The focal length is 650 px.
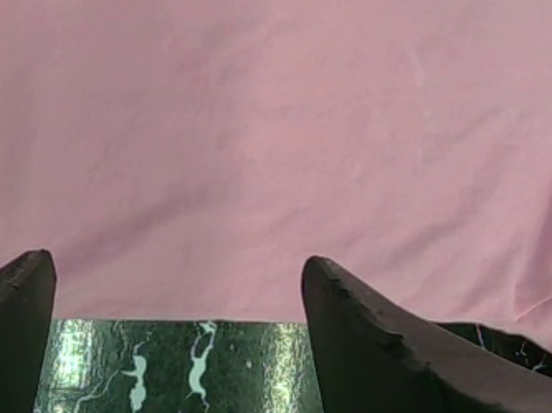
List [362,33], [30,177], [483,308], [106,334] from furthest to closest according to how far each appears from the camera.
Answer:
[483,308] > [362,33] > [106,334] > [30,177]

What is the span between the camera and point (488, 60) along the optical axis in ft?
1.41

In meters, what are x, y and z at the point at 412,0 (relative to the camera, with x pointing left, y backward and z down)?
(-0.081, -0.398, -0.124)

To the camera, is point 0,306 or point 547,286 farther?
point 547,286

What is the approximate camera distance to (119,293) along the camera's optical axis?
1.055 ft

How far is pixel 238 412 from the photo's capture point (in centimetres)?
36.0

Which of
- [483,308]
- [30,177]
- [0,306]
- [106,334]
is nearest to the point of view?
[0,306]

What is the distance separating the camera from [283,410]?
0.37m

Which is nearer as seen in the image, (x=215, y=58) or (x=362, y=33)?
(x=215, y=58)

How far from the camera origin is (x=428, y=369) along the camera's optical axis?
88 mm

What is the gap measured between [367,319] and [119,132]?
235 millimetres

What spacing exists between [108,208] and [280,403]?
151 mm

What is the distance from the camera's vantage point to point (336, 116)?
37.7 cm

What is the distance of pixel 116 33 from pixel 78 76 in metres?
0.03

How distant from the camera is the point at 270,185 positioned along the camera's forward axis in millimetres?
360

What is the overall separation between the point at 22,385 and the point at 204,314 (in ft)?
0.74

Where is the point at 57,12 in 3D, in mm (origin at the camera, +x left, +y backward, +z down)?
(105, -297, -94)

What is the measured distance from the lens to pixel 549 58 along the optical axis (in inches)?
17.93

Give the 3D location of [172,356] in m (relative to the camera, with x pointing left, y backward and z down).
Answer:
(0.055, -0.339, 0.079)

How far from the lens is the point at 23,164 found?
11.58 inches

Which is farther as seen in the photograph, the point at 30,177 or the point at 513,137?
the point at 513,137

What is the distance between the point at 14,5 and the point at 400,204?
0.25 m

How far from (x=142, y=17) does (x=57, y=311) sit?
0.15 meters
